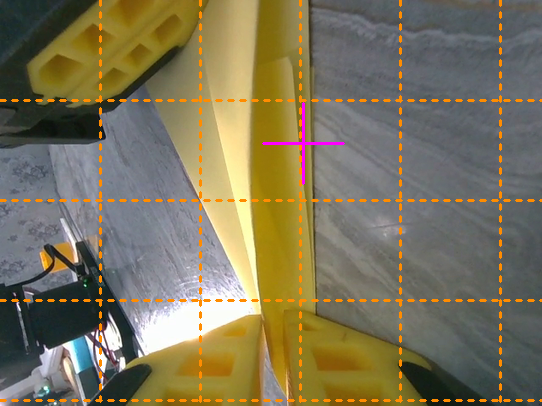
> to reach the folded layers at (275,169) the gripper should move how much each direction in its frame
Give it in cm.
left: 0.0; up: 4.3; forward: 1.3
